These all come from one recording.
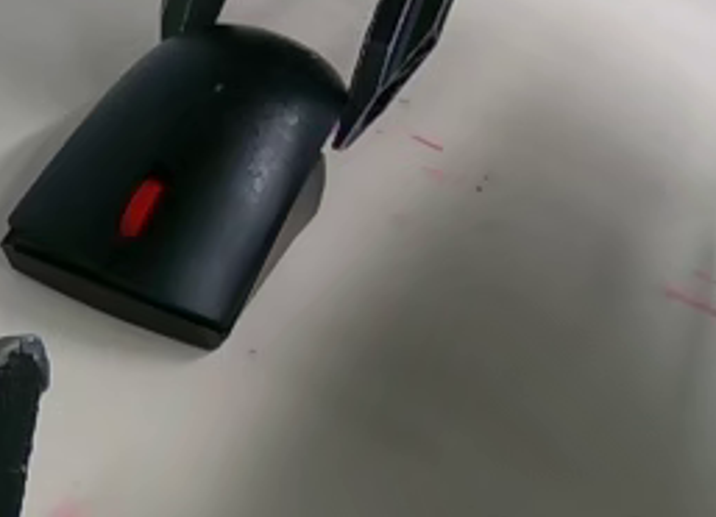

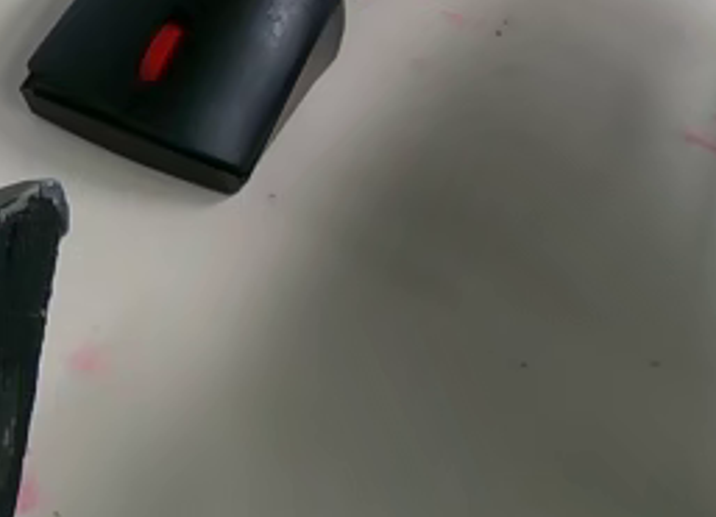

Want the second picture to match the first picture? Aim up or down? up
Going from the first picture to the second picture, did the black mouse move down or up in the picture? up
